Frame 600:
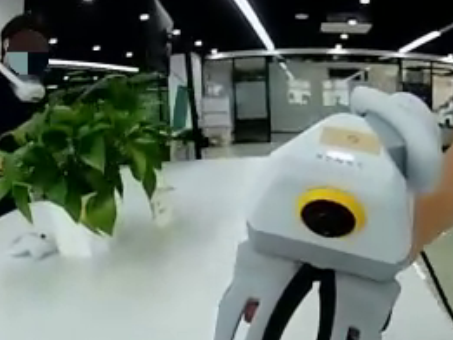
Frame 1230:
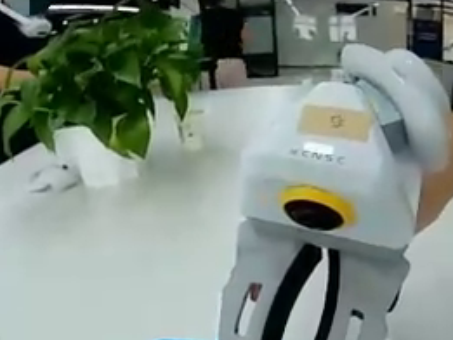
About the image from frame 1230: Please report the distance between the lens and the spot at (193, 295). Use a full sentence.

The depth of the spot at (193, 295) is 345mm.

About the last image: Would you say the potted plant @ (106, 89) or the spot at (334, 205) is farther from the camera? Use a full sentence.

Looking at the potted plant @ (106, 89) and the spot at (334, 205), the one further back is the potted plant @ (106, 89).

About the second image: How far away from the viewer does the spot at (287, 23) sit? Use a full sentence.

The spot at (287, 23) is at a depth of 5867mm.

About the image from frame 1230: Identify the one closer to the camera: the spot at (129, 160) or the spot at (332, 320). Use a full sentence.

The nearer to the camera, of the spot at (129, 160) and the spot at (332, 320), is the spot at (332, 320).

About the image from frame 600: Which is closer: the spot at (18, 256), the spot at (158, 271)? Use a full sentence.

Comparing how far the spot at (18, 256) and the spot at (158, 271) are from the camera, the nearer is the spot at (158, 271).

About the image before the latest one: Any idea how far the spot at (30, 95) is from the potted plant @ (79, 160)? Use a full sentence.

The estimated distance from the potted plant @ (79, 160) to the spot at (30, 95) is 970mm.

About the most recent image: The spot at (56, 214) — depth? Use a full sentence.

The spot at (56, 214) sits 582mm from the camera.

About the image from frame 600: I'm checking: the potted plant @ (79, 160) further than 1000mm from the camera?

Nope.

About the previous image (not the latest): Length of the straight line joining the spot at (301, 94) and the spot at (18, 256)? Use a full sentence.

The Euclidean distance from the spot at (301, 94) to the spot at (18, 256) measures 5506mm.

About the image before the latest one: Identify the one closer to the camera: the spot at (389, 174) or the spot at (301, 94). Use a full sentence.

Of the spot at (389, 174) and the spot at (301, 94), nearest the camera position is the spot at (389, 174).

